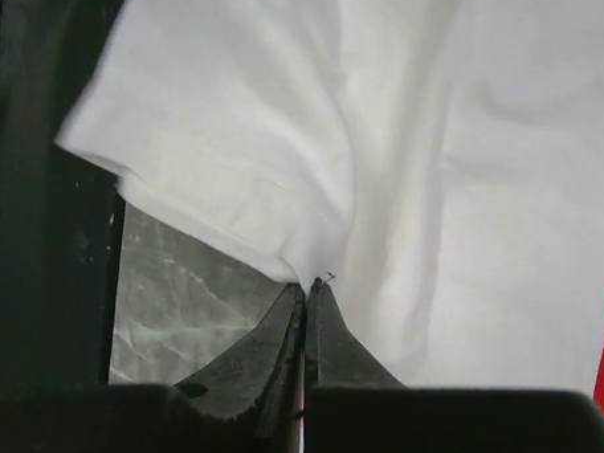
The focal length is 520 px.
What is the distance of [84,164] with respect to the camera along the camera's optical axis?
0.241 meters

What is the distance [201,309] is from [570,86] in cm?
18.1

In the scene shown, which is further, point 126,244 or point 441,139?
point 126,244

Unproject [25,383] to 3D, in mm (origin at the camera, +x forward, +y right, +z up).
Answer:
(256, -134, -76)

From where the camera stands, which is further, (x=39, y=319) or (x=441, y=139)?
(x=39, y=319)

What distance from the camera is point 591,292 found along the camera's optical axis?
0.664 ft

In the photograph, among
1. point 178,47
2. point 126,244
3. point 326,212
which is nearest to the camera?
point 326,212

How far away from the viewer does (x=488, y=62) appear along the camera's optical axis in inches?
8.08

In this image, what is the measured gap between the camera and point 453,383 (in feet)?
0.708

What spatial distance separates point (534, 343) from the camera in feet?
0.683

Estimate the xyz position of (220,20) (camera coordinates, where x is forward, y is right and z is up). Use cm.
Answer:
(21.3, -3.3, 8.3)

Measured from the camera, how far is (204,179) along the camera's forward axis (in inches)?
8.17

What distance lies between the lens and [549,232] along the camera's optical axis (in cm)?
20.4

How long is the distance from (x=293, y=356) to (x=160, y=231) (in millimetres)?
157

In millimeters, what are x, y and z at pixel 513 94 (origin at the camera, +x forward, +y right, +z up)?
(204, 84, 53)

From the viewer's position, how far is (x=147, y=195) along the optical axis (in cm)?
21.1

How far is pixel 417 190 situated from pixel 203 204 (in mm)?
87

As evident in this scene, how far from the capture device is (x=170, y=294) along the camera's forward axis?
9.46 inches

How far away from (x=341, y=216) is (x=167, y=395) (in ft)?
0.547

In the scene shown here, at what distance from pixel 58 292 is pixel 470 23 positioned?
0.715ft

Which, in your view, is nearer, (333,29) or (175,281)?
(333,29)

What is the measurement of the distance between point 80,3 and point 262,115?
0.104m

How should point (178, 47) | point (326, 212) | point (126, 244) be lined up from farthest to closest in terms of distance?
1. point (126, 244)
2. point (178, 47)
3. point (326, 212)
